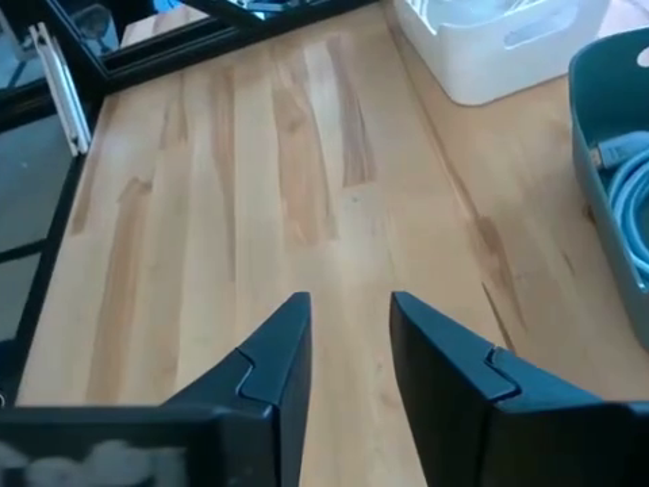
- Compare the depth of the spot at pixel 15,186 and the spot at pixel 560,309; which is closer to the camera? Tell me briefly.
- Pretty sure it's the spot at pixel 560,309.
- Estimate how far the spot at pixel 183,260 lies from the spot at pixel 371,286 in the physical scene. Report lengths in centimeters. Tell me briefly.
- I get 16.5 centimeters.
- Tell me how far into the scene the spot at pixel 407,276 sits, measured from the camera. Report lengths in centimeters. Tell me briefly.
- Depth: 30.7 centimeters.
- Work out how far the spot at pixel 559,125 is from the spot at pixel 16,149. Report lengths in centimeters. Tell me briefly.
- I get 268.5 centimeters.
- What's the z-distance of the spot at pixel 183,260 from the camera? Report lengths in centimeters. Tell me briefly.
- I'd say 37.2 centimeters.
